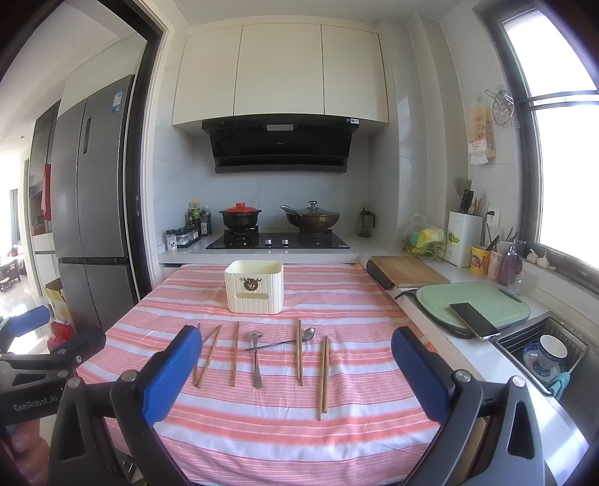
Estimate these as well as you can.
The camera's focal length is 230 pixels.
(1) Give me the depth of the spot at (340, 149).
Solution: ~51.9 inches
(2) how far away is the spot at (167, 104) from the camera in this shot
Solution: ~36.1 inches
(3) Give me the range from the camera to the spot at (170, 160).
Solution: ~43.0 inches
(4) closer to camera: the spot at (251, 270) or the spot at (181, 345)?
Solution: The spot at (181, 345)
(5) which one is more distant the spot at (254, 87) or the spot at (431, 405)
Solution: The spot at (254, 87)
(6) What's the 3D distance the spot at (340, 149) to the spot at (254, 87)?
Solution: ~25.9 inches
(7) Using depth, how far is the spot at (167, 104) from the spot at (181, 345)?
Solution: ~54.8 inches
